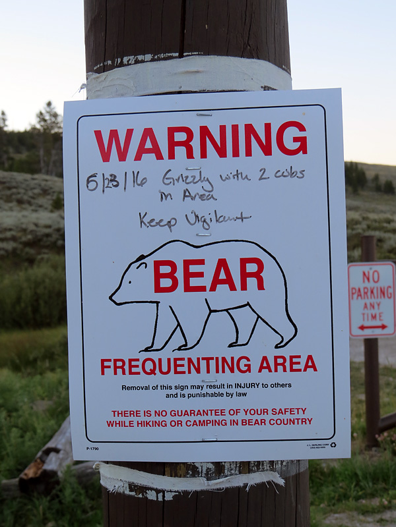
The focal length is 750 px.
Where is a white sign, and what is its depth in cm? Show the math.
Pixel: (206, 277)
Endpoints: (201, 95), (212, 458)
Span in the image = √((212 − 201)² + (458 − 95)²) = 363 px
Real span ≈ 43.1 cm
Distance = focal length × real span ÷ span in the image = 750 × 43.1 ÷ 363 = 89.0 cm
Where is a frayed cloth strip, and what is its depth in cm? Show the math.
Pixel: (175, 485)
Endpoints: (100, 478), (284, 482)
Span in the image = √((284 − 100)² + (482 − 478)²) = 184 px
Real span ≈ 21.8 cm
Distance = focal length × real span ÷ span in the image = 750 × 21.8 ÷ 184 = 88.9 cm
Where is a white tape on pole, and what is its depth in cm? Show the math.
Pixel: (189, 77)
Endpoints: (88, 81), (286, 73)
Span in the image = √((286 − 88)² + (81 − 73)²) = 198 px
Real span ≈ 23.6 cm
Distance = focal length × real span ÷ span in the image = 750 × 23.6 ÷ 198 = 89.4 cm
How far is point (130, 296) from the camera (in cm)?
88.9
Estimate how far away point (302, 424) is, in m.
0.892
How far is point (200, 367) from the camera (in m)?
0.887
